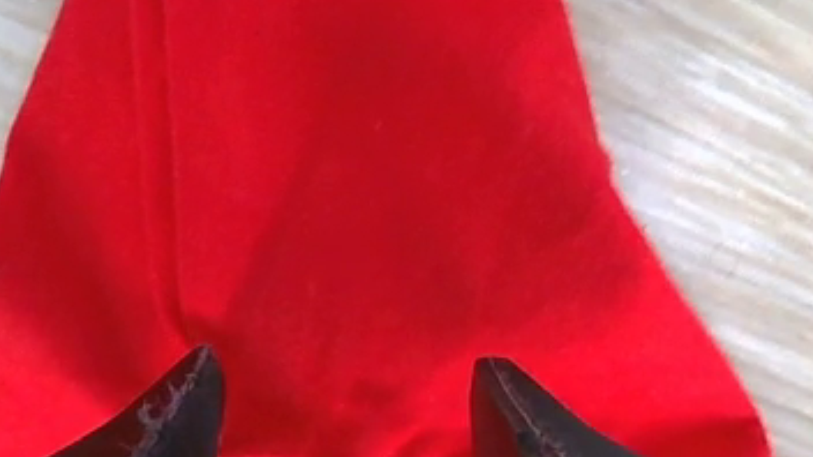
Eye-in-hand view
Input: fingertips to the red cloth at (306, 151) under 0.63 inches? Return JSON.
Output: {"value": false}
